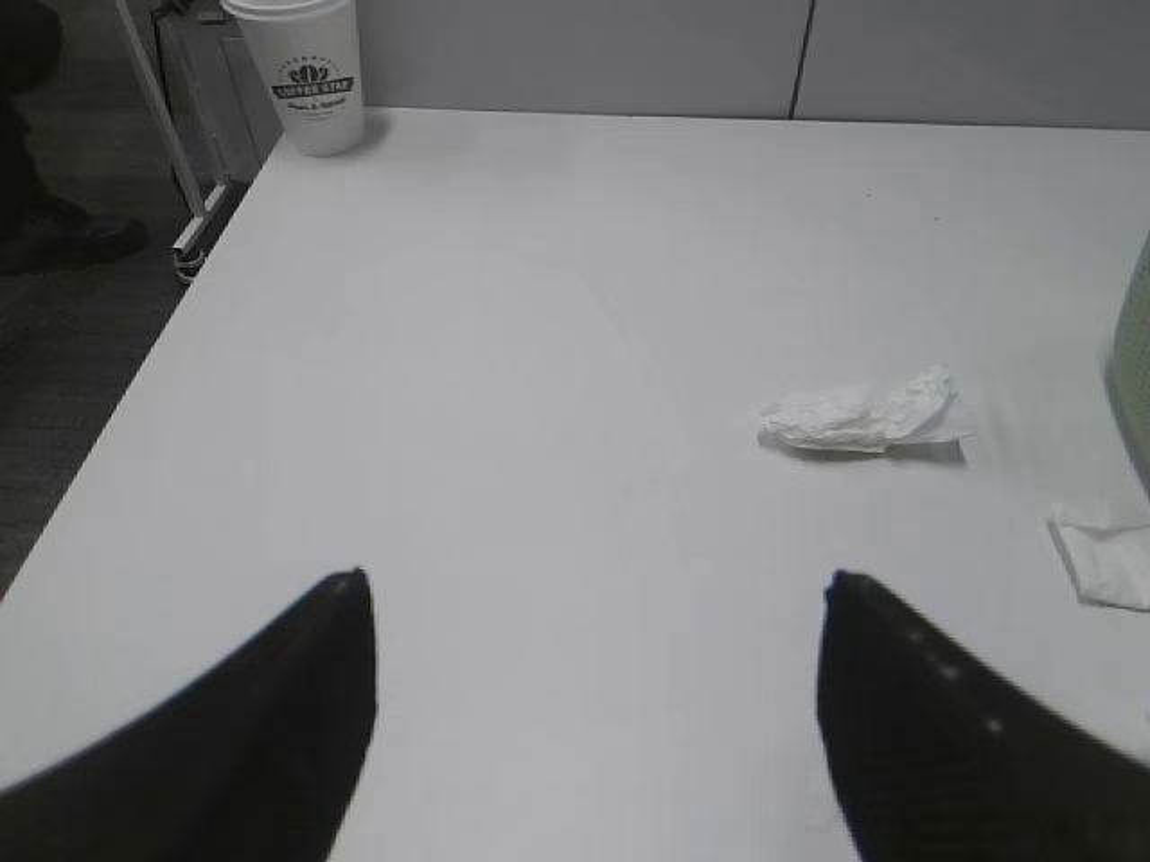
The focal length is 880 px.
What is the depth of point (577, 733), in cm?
35.3
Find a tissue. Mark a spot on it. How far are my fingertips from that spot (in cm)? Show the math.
Where the fingertips would meet: pixel (596, 644), depth ≈ 12.0 cm
Tissue: pixel (865, 417), depth ≈ 45.5 cm
Ahead = object depth - fingertip depth = 45.5 - 12.0 = 33.5 cm
Right of the fingertips ≈ 14.4 cm
Down from the fingertips ≈ -2.7 cm
Total distance = √(ahead² + right² + down²) = √(33.5² + 14.4² + (-2.7)²) = 36.6 cm
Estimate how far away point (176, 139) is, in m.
1.33
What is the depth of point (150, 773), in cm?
7.2
